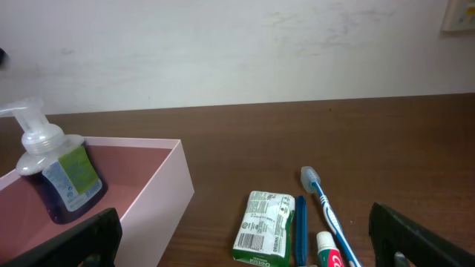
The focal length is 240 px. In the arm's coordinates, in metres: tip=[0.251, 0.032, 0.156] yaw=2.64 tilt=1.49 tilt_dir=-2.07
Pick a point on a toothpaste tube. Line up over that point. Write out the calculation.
Toothpaste tube: at (329, 249)
Spot straight below the gripper: below the picture
Error right in the picture ≈ 0.076 m
Error up in the picture ≈ 0.082 m
Picture right, in the arm's axes = (cos(yaw), sin(yaw)) = (cos(2.64), sin(2.64)) = (-0.877, 0.481)
Picture up, in the arm's axes = (-sin(yaw), cos(yaw)) = (-0.481, -0.877)
Move = error right * picture right + error up * picture up = 0.076 * (-0.877, 0.481) + 0.082 * (-0.481, -0.877) = (-0.106, -0.035) m
New position = tip + move = (0.251, 0.032) + (-0.106, -0.035) = (0.145, -0.003) m
Length of the move = sqrt((-0.106)^2 + (-0.035)^2) = 0.112 m
Already lined up (within 0.02 m)? 0.112 >= 0.02, so no
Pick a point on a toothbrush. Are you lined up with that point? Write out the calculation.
Toothbrush: at (309, 177)
Spot straight below the gripper: below the picture
Error right in the picture ≈ 0.086 m
Error up in the picture ≈ 0.191 m
Picture right, in the arm's axes = (cos(yaw), sin(yaw)) = (cos(2.64), sin(2.64)) = (-0.877, 0.481)
Picture up, in the arm's axes = (-sin(yaw), cos(yaw)) = (-0.481, -0.877)
Move = error right * picture right + error up * picture up = 0.086 * (-0.877, 0.481) + 0.191 * (-0.481, -0.877) = (-0.167, -0.126) m
New position = tip + move = (0.251, 0.032) + (-0.167, -0.126) = (0.084, -0.094) m
Length of the move = sqrt((-0.167)^2 + (-0.126)^2) = 0.209 m
Lined up (within 0.02 m)? 0.209 >= 0.02, so no
